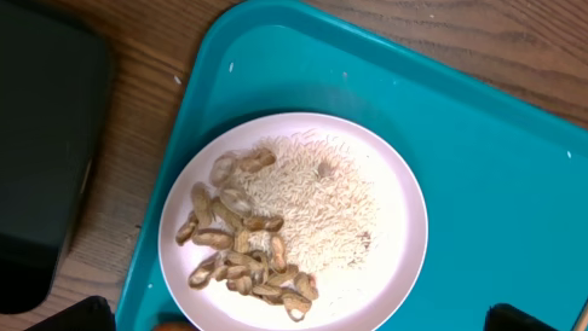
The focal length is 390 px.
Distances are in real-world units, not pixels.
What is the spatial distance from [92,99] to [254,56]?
0.11 metres

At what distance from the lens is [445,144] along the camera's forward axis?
11.19 inches

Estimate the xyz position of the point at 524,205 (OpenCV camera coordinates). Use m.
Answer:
(0.182, 0.032, 0.304)

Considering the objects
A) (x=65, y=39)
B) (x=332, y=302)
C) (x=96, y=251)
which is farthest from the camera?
(x=332, y=302)

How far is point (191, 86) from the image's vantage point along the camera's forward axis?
0.24 meters

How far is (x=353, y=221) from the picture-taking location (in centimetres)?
28.0

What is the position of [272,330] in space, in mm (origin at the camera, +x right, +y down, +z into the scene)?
(-16, 127, 297)

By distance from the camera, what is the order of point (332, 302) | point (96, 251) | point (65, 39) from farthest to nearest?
point (332, 302) → point (96, 251) → point (65, 39)

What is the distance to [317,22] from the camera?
0.24 m

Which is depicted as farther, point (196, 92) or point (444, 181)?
point (444, 181)

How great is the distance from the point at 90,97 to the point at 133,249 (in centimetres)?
11.0

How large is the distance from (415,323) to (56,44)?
1.084ft

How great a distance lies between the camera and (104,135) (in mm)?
260

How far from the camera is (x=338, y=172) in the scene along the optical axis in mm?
271

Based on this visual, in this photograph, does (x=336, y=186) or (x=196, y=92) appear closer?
(x=196, y=92)

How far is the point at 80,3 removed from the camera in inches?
9.44

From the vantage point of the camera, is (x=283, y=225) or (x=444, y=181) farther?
(x=444, y=181)

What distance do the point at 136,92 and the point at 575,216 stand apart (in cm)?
34.6

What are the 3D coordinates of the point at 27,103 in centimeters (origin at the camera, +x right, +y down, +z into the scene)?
(-16.7, -3.9, 24.8)

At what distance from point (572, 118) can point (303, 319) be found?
256mm

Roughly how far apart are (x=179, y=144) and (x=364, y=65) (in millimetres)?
132

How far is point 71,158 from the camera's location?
0.26 meters

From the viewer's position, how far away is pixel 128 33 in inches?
9.70
